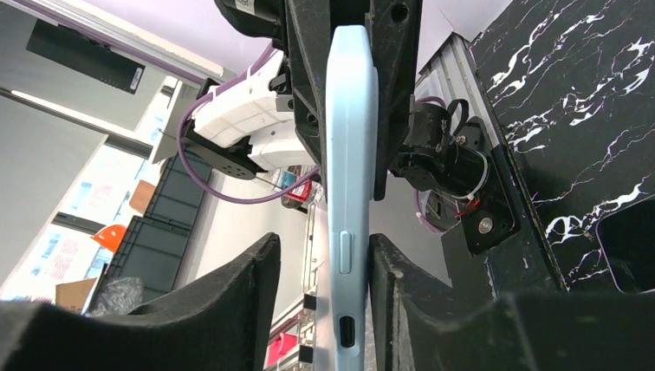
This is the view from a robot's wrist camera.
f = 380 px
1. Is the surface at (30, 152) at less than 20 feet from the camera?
yes
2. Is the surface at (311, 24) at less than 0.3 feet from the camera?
no
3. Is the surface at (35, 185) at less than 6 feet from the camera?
no
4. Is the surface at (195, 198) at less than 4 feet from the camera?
no
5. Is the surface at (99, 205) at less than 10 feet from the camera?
yes
